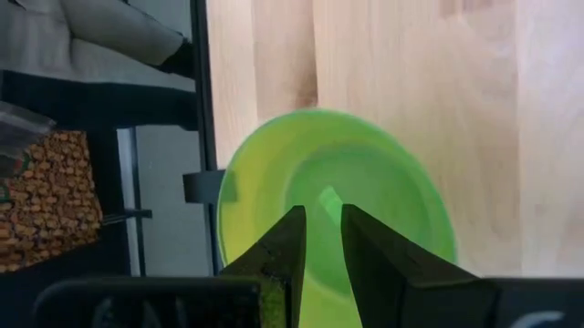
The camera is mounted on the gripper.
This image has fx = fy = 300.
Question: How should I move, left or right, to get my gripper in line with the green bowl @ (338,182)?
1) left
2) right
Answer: 2

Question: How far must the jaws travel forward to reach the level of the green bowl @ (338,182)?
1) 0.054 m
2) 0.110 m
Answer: 1

